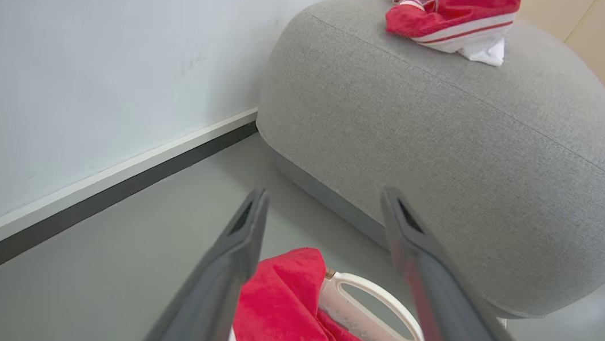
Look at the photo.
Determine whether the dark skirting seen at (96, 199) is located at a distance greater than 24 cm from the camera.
yes
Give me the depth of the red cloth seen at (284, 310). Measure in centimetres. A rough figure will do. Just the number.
27
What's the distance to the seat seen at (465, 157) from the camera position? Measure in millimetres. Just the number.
318
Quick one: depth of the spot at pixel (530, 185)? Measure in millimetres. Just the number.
291
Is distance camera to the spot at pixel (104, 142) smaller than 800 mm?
yes
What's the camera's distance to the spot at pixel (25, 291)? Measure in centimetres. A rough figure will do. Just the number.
35
